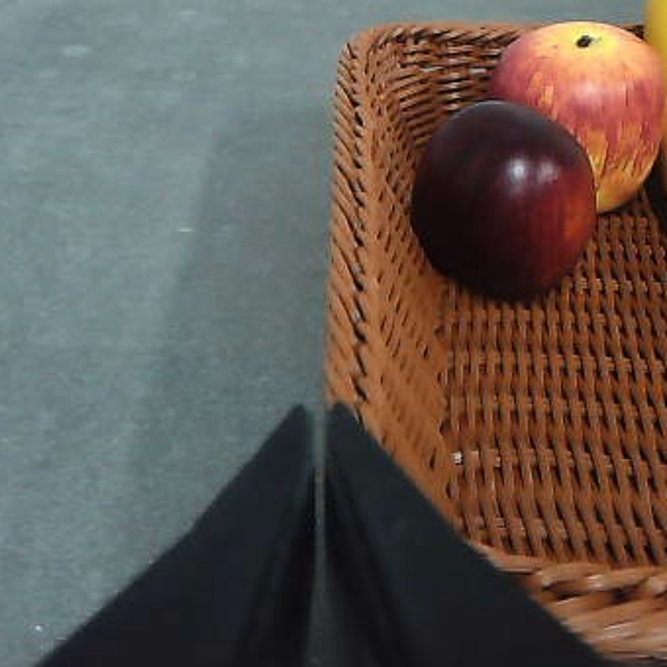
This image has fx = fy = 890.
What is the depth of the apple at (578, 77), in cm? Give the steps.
Real span ≈ 6.9 cm
Endpoints: (536, 30), (654, 161)
Span in the image = √((654 − 536)² + (161 − 30)²) = 176 px
Distance = focal length × real span / span in the image = 890 × 6.9 / 176 = 34.9 cm
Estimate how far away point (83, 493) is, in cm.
25.7
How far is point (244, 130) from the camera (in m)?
0.449
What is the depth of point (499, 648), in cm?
6.9
